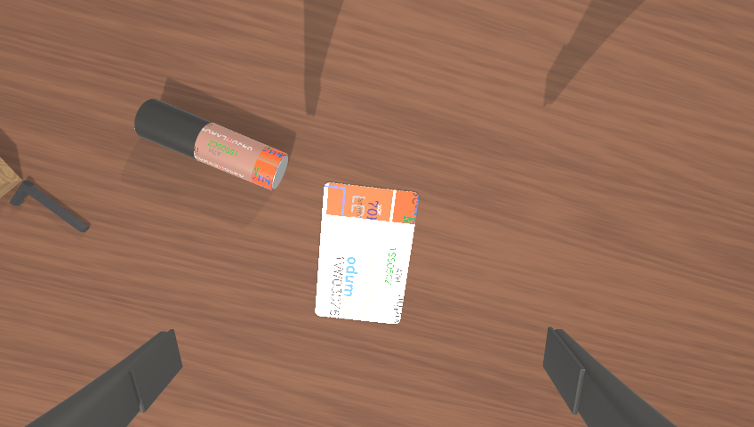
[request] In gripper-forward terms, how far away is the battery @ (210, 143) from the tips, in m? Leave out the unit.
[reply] 0.078
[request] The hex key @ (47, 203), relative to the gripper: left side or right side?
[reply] left
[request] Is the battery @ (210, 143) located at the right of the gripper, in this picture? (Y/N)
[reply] N
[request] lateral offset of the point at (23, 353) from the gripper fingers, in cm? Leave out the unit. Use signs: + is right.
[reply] -23.4
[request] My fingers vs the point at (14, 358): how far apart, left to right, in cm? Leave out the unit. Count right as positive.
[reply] -24.1
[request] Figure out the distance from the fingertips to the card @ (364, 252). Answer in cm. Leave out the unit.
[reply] 9.9
